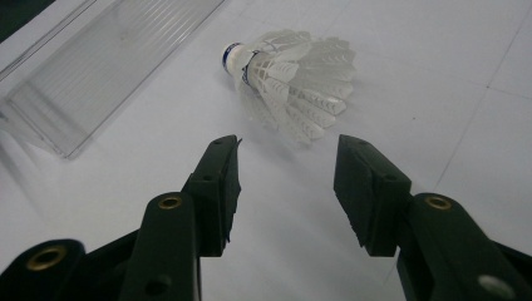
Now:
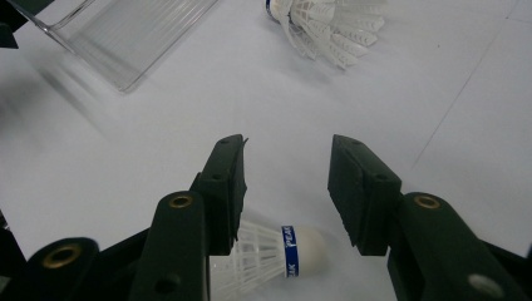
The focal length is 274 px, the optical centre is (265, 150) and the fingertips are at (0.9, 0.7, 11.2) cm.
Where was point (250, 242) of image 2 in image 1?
out of view
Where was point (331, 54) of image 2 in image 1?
[295, 124]
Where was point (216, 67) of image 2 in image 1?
[169, 131]
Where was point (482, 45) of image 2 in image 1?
[462, 120]
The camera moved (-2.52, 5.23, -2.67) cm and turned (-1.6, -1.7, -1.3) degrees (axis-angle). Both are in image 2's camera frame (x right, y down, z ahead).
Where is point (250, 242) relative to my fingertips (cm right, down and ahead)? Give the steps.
In image 1: out of view, so can't triangulate
Depth by eye ≈ 15.8 cm
Right of the camera = (x − centre x) × depth ÷ focal length = (250 − 265) × 15.8 ÷ 274 = -0.9 cm
Down from the camera = (y − centre y) × depth ÷ focal length = (242 − 150) × 15.8 ÷ 274 = 5.3 cm
Offset = (right, down, depth) − fingertips = (-0.9, 5.3, 15.8) − (0.9, 0.7, 11.2) = (-1.8, 4.6, 4.6) cm
Between the fingers? no
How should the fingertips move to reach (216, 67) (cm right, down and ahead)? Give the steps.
In image 1: (169, 131)
Lens distortion: small
Without the rotation = (169, 131) rotated by (1.6, 1.7, 1.3) degrees = (178, 121)
Parallax in y = 121 − 67 = 54 px
Pixels from centre = 121 − 150 = -29 px
Depth = (focal length × move down − pixels from centre × move ahead) ÷ parallax = (274 × 5.23 − (-29) × (-2.67)) ÷ 54 = (1433.02 − 77.43) ÷ 54 = 1355.59 ÷ 54 = 25.1 cm
Right of the camera = (x − centre x) × depth ÷ focal length = (216 − 265) × 25.1 ÷ 274 = -4.5 cm
Down from the camera = (y − centre y) × depth ÷ focal length = (67 − 150) × 25.1 ÷ 274 = -7.6 cm
Offset = (right, down, depth) − fingertips = (-4.5, -7.6, 25.1) − (0.9, 0.7, 11.2) = (-5.4, -8.3, 13.9) cm
Between the fingers? no
